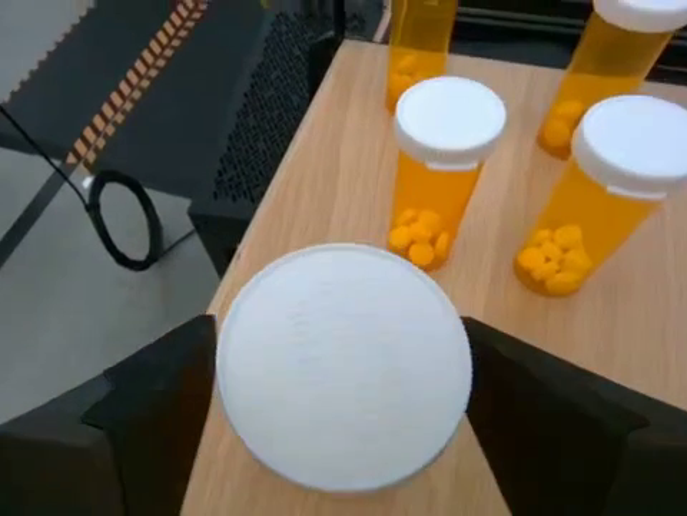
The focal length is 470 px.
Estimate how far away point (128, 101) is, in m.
1.74
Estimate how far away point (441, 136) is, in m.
0.11
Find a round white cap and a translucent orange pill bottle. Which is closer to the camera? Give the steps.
Round white cap: pixel (345, 350), depth ≈ 8.0 cm
Translucent orange pill bottle: pixel (631, 26), depth ≈ 13.2 cm
Depths: 8.0 < 13.2
Closer to the camera: round white cap
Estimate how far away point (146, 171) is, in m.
1.56
